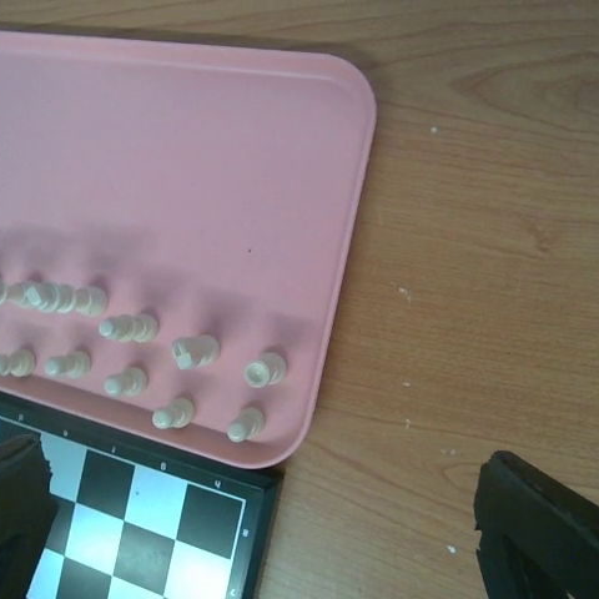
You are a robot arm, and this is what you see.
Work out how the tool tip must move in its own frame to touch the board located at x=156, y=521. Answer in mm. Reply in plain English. The hand-frame displacement from the fingertips to the board located at x=156, y=521 is 60 millimetres to the left, 150 millimetres down and 112 millimetres forward.
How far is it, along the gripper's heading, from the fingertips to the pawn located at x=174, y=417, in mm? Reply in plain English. Looking down the gripper's axis, the fingertips are behind the pawn located at x=174, y=417 by 131 millimetres.
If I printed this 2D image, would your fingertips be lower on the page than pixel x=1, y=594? No.
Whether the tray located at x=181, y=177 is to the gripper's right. no
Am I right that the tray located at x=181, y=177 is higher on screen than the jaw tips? Yes.
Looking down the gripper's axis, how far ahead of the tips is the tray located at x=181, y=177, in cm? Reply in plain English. The gripper's remaining advance to be level with the tray located at x=181, y=177 is 21.4 centimetres.
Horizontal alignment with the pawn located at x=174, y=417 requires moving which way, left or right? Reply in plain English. To reach the pawn located at x=174, y=417, the hand has to go left.
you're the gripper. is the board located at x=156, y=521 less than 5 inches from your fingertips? no
